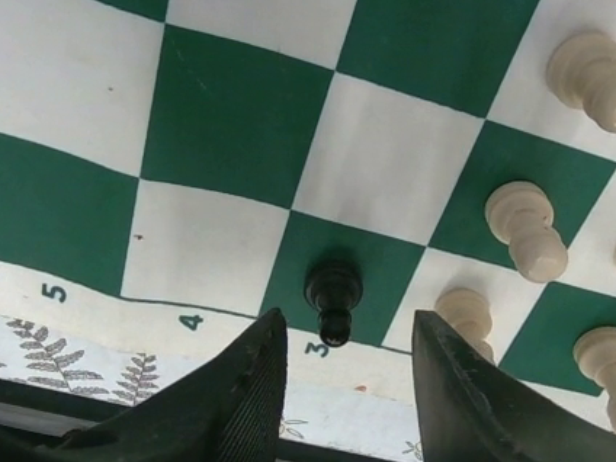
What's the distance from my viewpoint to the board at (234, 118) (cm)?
That's 14.4 cm.
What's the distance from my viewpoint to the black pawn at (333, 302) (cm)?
That's 16.3 cm.
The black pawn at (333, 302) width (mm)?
Around 15 mm across.
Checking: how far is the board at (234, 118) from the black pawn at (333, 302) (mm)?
About 53 mm.
